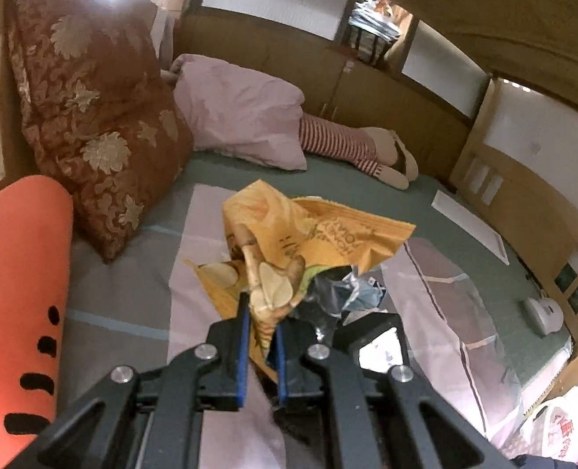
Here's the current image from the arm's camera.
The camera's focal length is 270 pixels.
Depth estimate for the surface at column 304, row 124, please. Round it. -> 101cm.
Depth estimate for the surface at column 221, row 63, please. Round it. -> 83cm.
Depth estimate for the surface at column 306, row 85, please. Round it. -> 122cm.
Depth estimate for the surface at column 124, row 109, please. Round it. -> 35cm.
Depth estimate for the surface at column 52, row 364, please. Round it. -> 15cm.
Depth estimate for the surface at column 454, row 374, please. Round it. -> 38cm.
